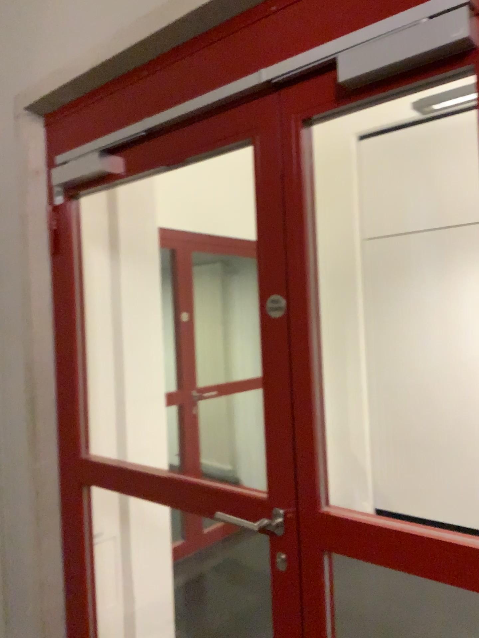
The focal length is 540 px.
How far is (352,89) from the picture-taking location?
121 cm

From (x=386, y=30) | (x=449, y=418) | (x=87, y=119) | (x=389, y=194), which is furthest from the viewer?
(x=389, y=194)

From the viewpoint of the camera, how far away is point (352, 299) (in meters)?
4.19

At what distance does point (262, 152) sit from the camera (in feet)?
4.51

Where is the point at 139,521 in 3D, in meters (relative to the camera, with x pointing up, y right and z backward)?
(-0.97, -0.46, -2.48)

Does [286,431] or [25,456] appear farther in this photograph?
[25,456]

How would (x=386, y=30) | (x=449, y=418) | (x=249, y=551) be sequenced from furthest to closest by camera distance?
(x=449, y=418) > (x=249, y=551) > (x=386, y=30)

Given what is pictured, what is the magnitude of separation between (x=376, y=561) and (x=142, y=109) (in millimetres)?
1422

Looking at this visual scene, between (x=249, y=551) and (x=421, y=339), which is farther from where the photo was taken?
(x=421, y=339)

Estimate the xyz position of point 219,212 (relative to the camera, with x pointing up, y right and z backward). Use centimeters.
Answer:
(76, -14, -406)

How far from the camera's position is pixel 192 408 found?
3.05 m

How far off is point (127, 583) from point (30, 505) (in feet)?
2.31

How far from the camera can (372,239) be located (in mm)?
4105

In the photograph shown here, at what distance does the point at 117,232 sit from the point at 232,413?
260 cm

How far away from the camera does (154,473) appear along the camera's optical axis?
169cm

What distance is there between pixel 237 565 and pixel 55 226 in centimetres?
237

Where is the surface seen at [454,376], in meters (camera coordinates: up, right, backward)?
(-0.44, 1.48, -3.69)

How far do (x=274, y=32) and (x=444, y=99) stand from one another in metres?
1.88

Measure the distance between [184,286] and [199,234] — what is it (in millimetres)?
491

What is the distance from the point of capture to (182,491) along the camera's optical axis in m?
1.59

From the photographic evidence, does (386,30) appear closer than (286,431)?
Yes

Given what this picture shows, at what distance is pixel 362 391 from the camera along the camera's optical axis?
13.7 ft

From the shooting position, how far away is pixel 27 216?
209 cm
